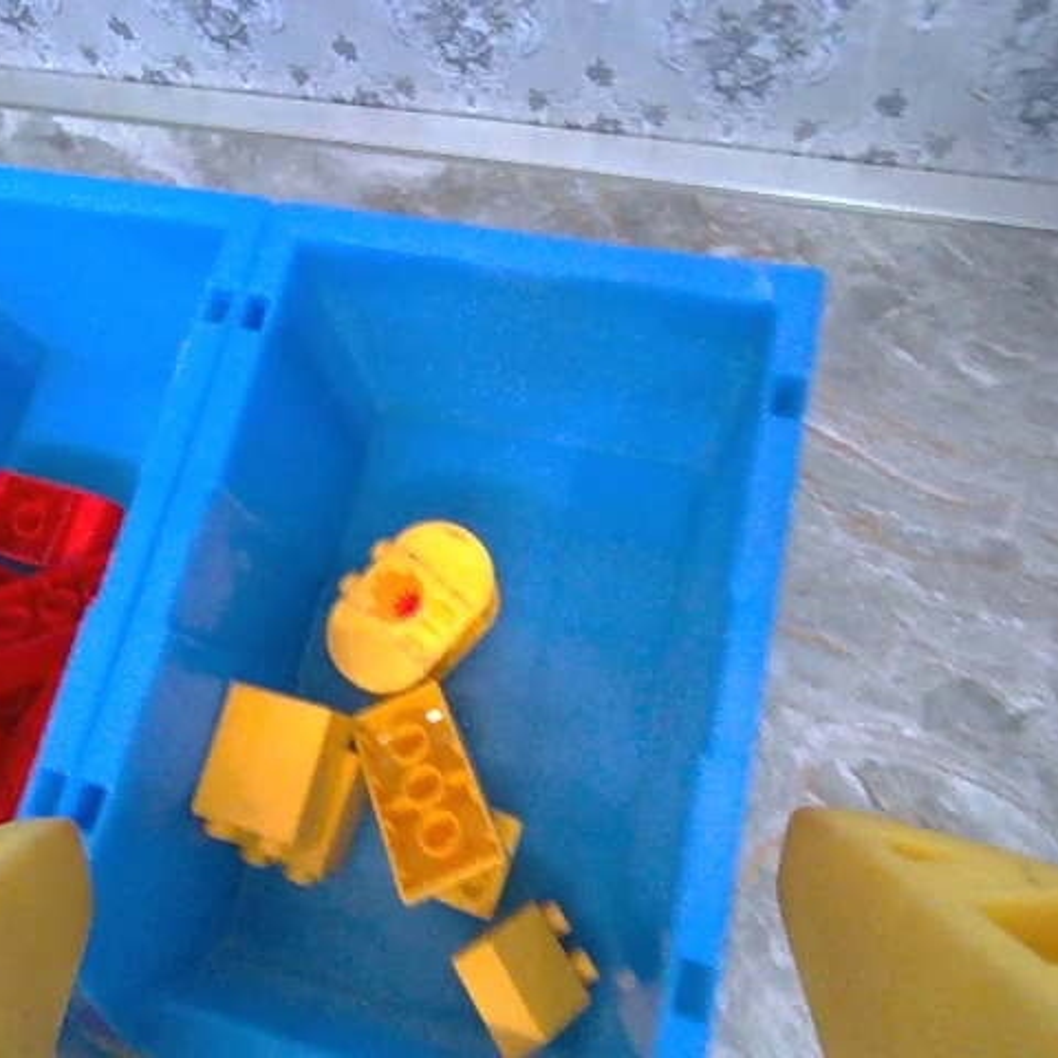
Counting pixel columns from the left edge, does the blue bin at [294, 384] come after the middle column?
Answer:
no
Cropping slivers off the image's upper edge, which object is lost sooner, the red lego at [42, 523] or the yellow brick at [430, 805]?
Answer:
the red lego
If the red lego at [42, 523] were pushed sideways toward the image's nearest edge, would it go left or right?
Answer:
left
